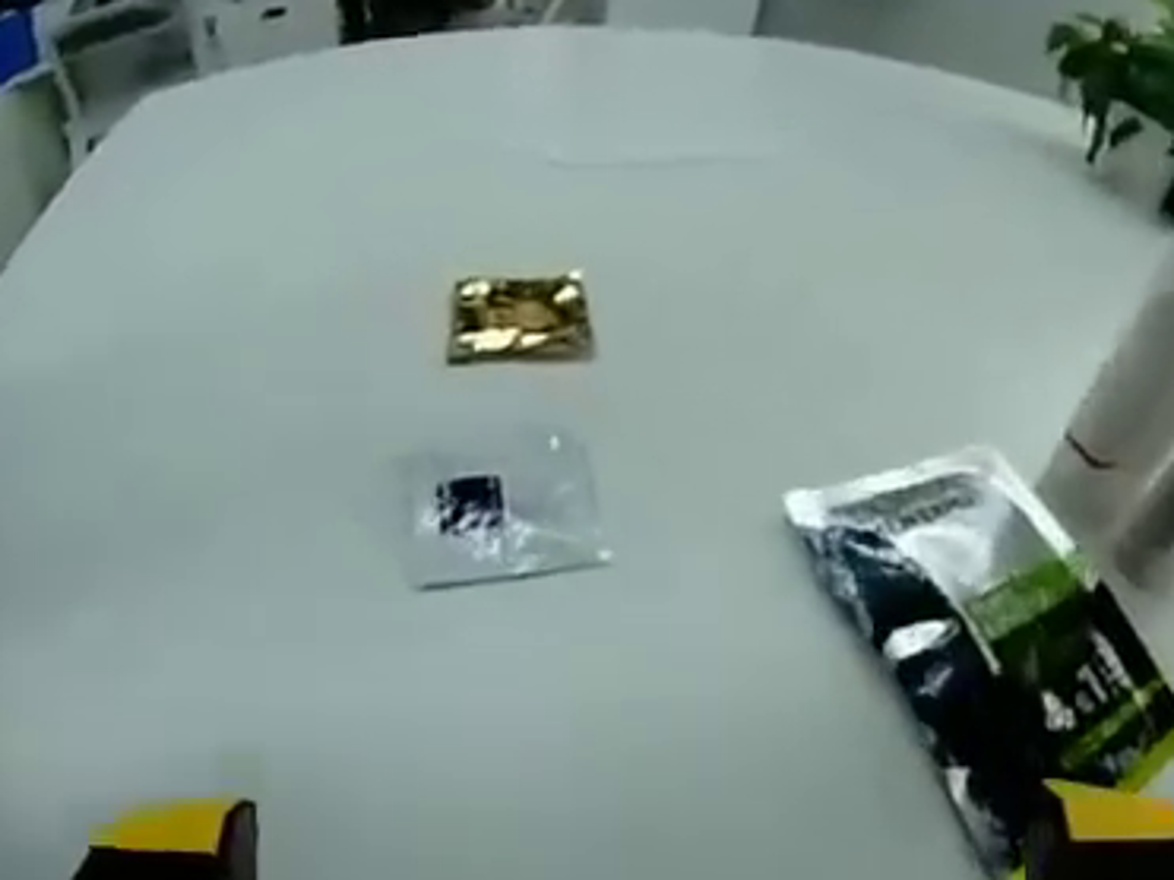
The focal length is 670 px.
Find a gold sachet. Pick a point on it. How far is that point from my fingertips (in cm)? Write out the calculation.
Where the fingertips would meet: pixel (622, 752), depth ≈ 12.4 cm
Gold sachet: pixel (520, 318), depth ≈ 30.4 cm
Forward = object depth − fingertip depth = 30.4 − 12.4 = 18.0 cm
Right of the fingertips ≈ -5.1 cm
Down from the fingertips ≈ -13.2 cm
Straight-line distance = √(forward² + right² + down²) = √(18.0² + (-5.1)² + (-13.2)²) = 22.9 cm
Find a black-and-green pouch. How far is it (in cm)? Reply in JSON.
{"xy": [992, 637], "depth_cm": 20.6}
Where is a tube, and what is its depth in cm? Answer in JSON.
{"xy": [1169, 327], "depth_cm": 18.1}
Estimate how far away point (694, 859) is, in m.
0.16
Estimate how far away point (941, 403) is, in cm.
29.7
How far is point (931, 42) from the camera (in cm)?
224.4
